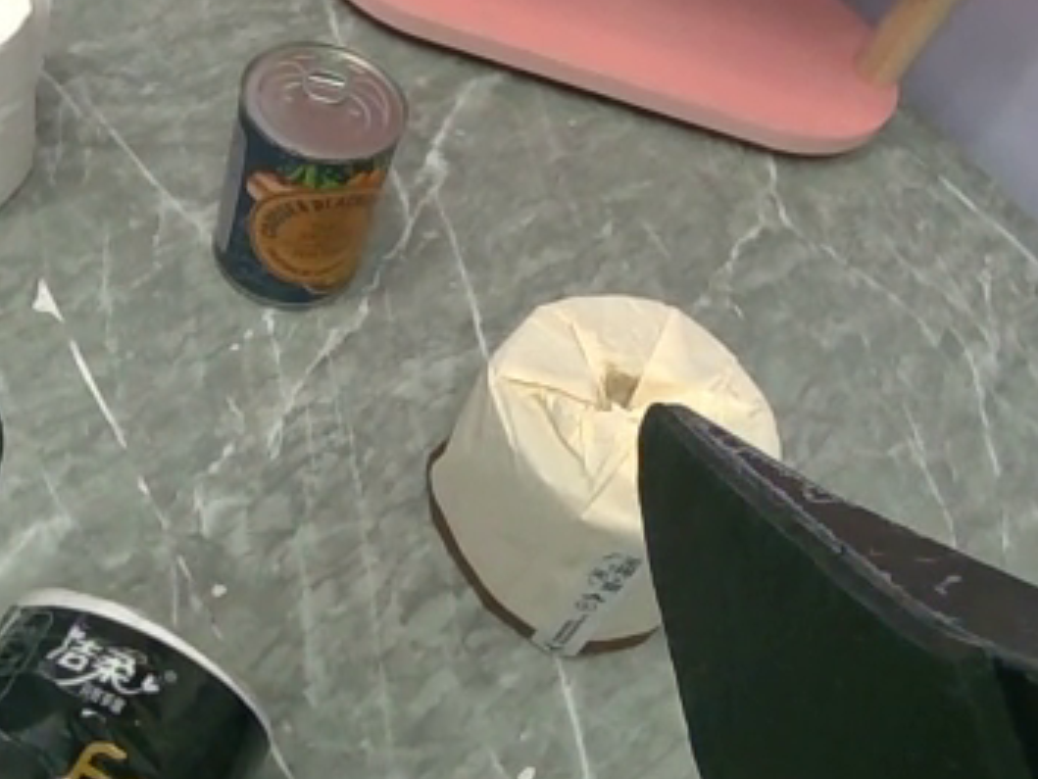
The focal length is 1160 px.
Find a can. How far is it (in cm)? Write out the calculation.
Position in the image: (319, 113)
Endpoints: (283, 304), (334, 47)
Size in pixels = sqrt((334 - 283)^2 + (304 - 47)^2) = 262 px
Physical size ≈ 12.3 cm
Distance = focal length * physical size / size in pixels = 1160 * 12.3 / 262 = 54.5 cm
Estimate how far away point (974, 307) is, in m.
0.675
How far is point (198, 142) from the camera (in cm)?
62.1
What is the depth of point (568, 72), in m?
0.692
